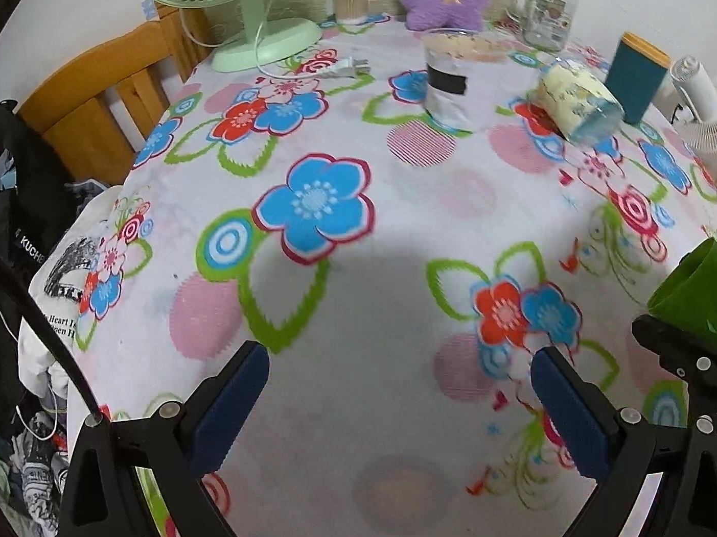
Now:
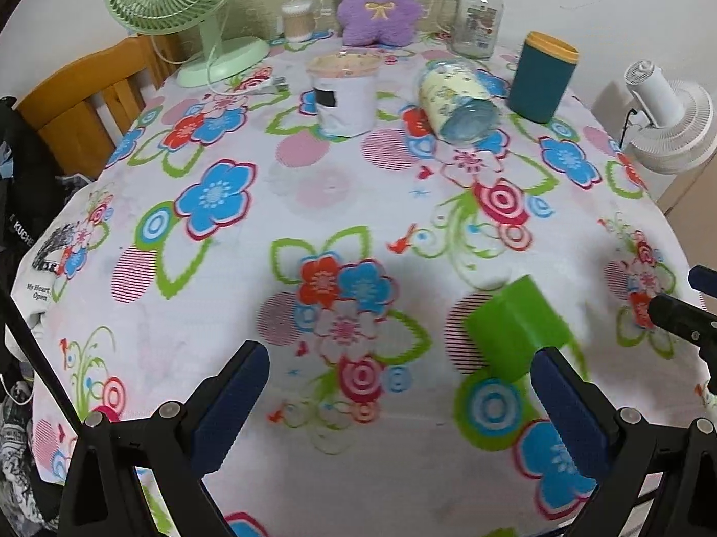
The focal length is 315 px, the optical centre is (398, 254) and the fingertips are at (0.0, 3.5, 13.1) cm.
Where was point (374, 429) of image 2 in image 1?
[581, 469]
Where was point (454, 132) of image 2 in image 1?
[584, 134]
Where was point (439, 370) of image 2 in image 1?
[628, 395]
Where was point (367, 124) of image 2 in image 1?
[489, 118]
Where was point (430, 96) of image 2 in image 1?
[559, 93]
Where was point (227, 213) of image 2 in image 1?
[343, 225]
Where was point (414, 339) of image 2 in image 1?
[605, 367]
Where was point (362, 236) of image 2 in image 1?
[533, 254]
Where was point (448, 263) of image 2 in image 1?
[615, 281]
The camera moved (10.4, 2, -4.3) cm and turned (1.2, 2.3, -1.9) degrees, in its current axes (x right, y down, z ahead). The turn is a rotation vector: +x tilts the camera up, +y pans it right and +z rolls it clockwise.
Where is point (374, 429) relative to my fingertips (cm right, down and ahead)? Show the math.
Same point in image 1: (581, 469)
Lens distortion: too large to triangulate
Depth by eye ≈ 16.2 cm
Right of the camera ≈ -1.4 cm
Down from the camera ≈ 10.1 cm
Offset = (right, down, depth) - fingertips = (-1.4, 10.1, 16.2) - (0.0, 3.5, 13.1) = (-1.4, 6.6, 3.1) cm
Between the fingers? no
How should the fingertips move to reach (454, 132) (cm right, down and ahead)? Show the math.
Same point in image 1: (584, 134)
Lens distortion: too large to triangulate
Depth by eye ≈ 28.2 cm
Right of the camera ≈ 5.4 cm
Down from the camera ≈ -11.6 cm
Offset = (right, down, depth) - fingertips = (5.4, -11.6, 28.2) - (0.0, 3.5, 13.1) = (5.4, -15.1, 15.1) cm
Between the fingers? no
